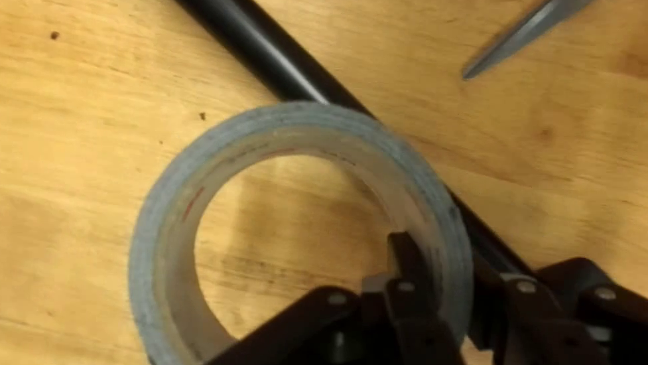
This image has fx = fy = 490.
**Question:** As seen in the photo, which lies farther from the camera: point (x=455, y=40) or the roll at (x=158, y=253)?
**Answer:** Point (x=455, y=40) is further away.

**Question:** As seen in the photo, which lies farther from the camera: point (x=217, y=141) or point (x=127, y=99)?
**Answer:** Point (x=127, y=99) is further away.

**Question:** Distance, point (x=217, y=141) to the roll at (x=158, y=253)?
**Answer:** About 1.4in apart.

**Question:** Where along the depth axis is point (x=513, y=66), counting from the camera?
**Answer:** 11.1in or so.

**Question:** depth from camera for point (x=572, y=0)
**Answer:** I'd estimate 10.8in.

**Question:** Depth of point (x=162, y=109) from the viewer?
**Answer:** About 11.1in.

**Question:** Compute the depth of point (x=318, y=56) in camera coordinates.
**Answer:** I'd say 11.1in.

